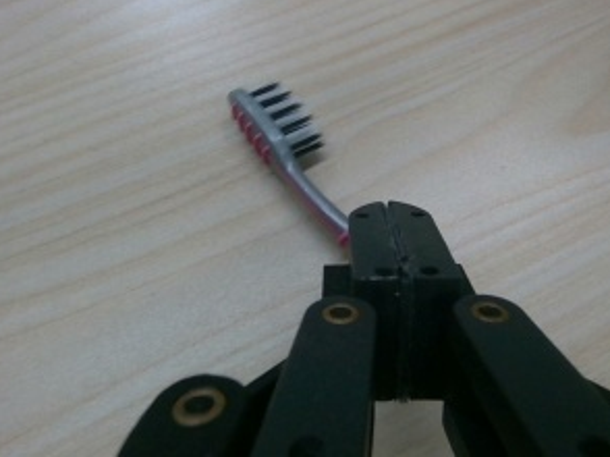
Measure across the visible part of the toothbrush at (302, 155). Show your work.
Actual span: about 1.7 cm
Endpoints: (278, 173), (322, 141)
Span in pixels = sqrt((322 - 278)^2 + (173 - 141)^2) = 54 px
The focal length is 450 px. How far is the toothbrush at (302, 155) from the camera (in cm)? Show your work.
Distance from the camera = focal length * actual span / span in pixels = 450 * 1.7 / 54 = 14.2 cm
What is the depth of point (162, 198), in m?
0.13
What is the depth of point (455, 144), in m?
0.14
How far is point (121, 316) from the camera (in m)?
0.12
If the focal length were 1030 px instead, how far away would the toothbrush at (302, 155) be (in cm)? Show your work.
Distance from the camera = focal length * actual span / span in pixels = 1030 * 1.7 / 54 = 32.4 cm
